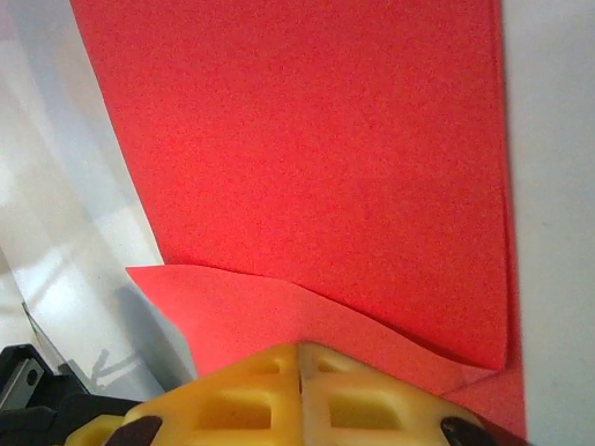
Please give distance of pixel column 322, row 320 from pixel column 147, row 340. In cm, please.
roughly 13.4cm

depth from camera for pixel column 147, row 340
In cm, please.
19.7cm.

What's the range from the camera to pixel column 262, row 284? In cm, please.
Pixel column 262, row 284 sits about 9.7cm away.

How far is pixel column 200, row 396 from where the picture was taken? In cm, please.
Close to 7.1cm.

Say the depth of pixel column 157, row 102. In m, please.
Its depth is about 0.101m.

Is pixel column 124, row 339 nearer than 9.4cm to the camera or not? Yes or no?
no

